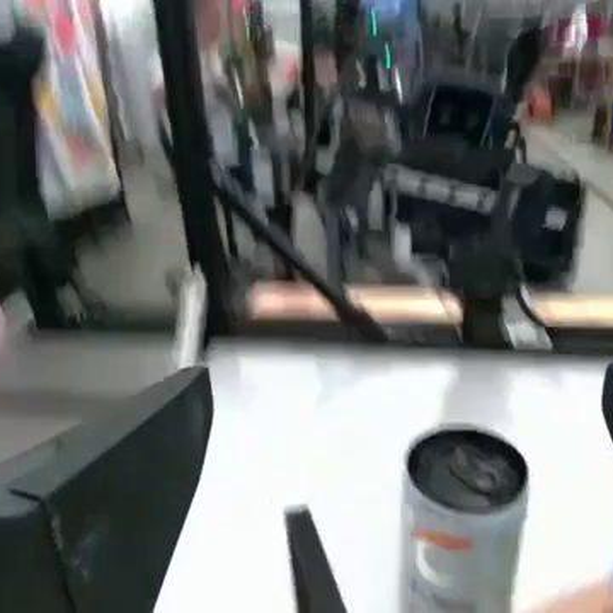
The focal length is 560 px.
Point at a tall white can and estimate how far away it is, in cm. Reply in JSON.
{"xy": [465, 484], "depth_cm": 24.3}
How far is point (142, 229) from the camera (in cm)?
424.4
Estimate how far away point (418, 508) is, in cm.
24.3
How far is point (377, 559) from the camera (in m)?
0.444
